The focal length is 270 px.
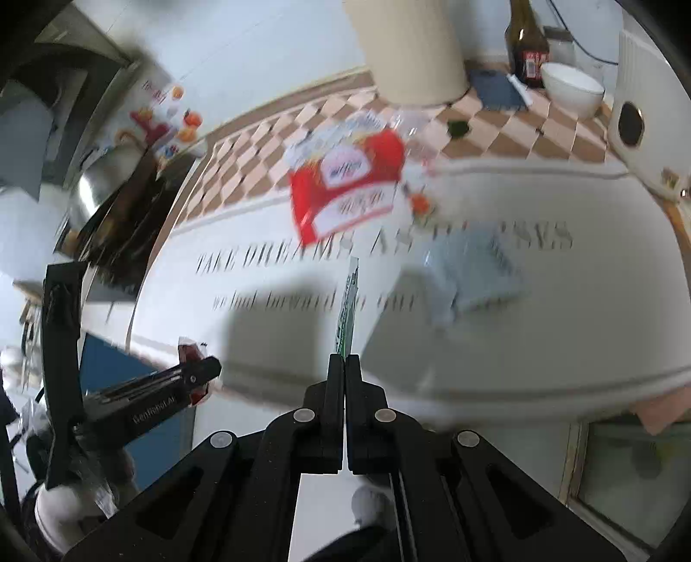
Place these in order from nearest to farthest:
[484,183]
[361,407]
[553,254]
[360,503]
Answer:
[361,407] < [553,254] < [484,183] < [360,503]

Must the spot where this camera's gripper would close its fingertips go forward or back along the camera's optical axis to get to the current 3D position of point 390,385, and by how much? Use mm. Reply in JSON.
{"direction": "forward", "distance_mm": 68}

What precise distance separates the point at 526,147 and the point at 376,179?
0.203 meters

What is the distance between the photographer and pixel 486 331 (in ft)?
0.611

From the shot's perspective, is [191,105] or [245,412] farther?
[245,412]

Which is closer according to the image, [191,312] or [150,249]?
[191,312]

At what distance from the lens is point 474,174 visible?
9.88 inches

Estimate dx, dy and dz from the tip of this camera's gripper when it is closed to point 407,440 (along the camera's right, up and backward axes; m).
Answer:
(0.016, -0.006, 0.064)

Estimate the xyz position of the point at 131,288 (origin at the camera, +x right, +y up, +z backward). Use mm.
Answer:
(-479, 2, -451)

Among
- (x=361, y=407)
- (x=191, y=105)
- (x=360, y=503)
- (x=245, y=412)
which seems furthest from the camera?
(x=245, y=412)

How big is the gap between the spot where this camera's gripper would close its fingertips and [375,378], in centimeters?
8.6

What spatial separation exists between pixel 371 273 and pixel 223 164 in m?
0.476

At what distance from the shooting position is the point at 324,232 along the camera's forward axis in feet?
0.939

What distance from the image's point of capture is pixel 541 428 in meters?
0.145

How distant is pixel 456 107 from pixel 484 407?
15.81 inches

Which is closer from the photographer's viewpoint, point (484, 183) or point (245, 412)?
point (484, 183)

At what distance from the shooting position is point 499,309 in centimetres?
18.9

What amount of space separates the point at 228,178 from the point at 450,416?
0.524 metres

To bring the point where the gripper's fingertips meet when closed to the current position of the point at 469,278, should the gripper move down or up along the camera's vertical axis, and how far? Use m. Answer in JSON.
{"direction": "up", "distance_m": 0.046}

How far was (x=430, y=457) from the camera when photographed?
5.7cm

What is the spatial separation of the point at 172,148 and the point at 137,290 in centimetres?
48.6

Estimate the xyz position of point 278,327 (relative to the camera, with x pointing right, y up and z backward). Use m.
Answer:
(-0.068, -0.038, -0.259)

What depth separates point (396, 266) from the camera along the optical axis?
240 millimetres

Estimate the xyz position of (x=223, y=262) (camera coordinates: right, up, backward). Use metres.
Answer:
(-0.169, 0.037, -0.338)

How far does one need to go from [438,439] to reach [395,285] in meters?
0.171

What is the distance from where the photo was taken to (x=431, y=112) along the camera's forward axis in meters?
0.326

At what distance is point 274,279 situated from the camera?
0.286m
